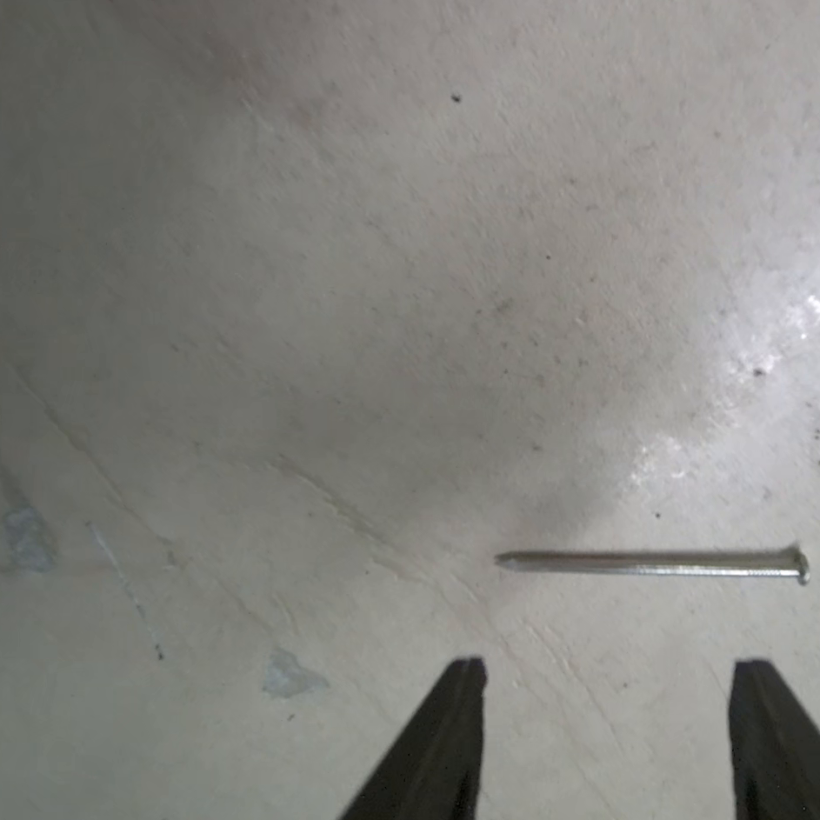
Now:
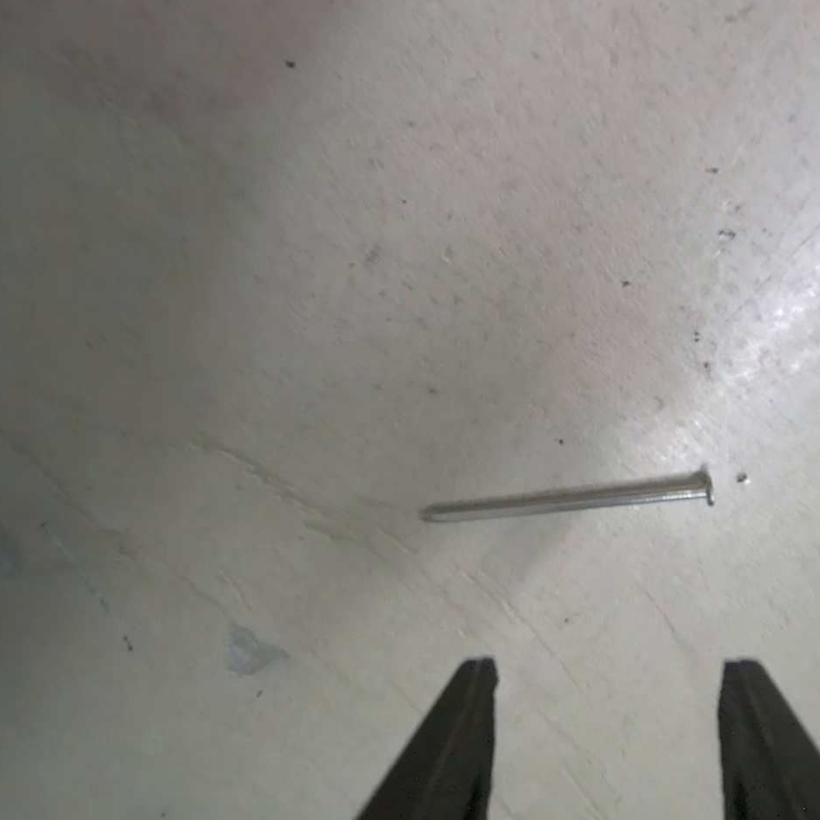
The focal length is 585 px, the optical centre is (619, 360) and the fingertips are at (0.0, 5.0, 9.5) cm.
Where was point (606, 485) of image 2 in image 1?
[693, 552]
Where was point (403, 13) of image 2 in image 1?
[587, 67]
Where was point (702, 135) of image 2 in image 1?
out of view
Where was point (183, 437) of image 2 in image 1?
[261, 457]
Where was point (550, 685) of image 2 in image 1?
[595, 744]
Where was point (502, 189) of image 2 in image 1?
[652, 261]
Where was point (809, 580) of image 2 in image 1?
out of view
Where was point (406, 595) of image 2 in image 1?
[466, 641]
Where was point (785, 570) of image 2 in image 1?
out of view
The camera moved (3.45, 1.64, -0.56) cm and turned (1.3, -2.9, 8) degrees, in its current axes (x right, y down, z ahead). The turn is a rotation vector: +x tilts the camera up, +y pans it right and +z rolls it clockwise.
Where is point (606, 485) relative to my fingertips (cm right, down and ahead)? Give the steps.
In image 1: (693, 552)
Lens distortion: small
Corrected for the turn = (693, 552) rotated by (-1.3, 2.9, -8) degrees = (751, 554)
Disparity in x = 751 - 606 = 145 px
Pixels from centre = 751 - 619 = 132 px
Depth = (focal length * move right - pixels from centre * move ahead) / disparity = (585 * 3.45 - 132 * (-0.56)) / 145 = (2018.25 - (-73.92)) / 145 = 2092.17 / 145 = 14.4 cm
Right of the camera: about -0.3 cm
Down from the camera: about 2.9 cm
From the fingertips = (right, down, depth) - fingertips = (-0.3, 2.9, 14.4) - (0.0, 5.0, 9.5) = (-0.3, -2.1, 4.9) cm
Between the fingers? no
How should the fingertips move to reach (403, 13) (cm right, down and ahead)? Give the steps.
In image 1: (587, 67)
Lens distortion: small
Corrected for the turn = (587, 67) rotated by (-1.3, 2.9, -8) degrees = (578, 89)
Disparity in x = 578 - 403 = 175 px
Pixels from centre = 578 - 619 = -41 px
Depth = (focal length * move right - pixels from centre * move ahead) / disparity = (585 * 3.45 - (-41) * (-0.56)) / 175 = (2018.25 - 22.96) / 175 = 1995.29 / 175 = 11.4 cm
Right of the camera: about -4.2 cm
Down from the camera: about -6.3 cm
From the fingertips = (right, down, depth) - fingertips = (-4.2, -6.3, 11.4) - (0.0, 5.0, 9.5) = (-4.2, -11.3, 1.9) cm
Between the fingers? no
